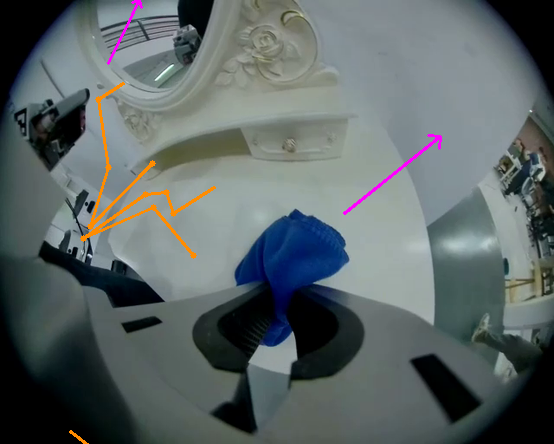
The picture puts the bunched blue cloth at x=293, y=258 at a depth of 99 mm.
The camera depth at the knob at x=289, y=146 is 189 mm.
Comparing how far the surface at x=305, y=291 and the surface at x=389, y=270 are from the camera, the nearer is the surface at x=305, y=291.
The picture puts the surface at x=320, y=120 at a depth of 155 mm.
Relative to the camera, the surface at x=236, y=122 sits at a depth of 174 mm.
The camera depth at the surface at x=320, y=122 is 158 mm.
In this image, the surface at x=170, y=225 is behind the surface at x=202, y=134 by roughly 42 mm.
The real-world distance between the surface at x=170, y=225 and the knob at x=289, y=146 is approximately 294 mm.
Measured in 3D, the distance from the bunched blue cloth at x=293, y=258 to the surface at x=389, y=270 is 140 mm.
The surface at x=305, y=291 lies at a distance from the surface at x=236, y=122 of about 237 mm.
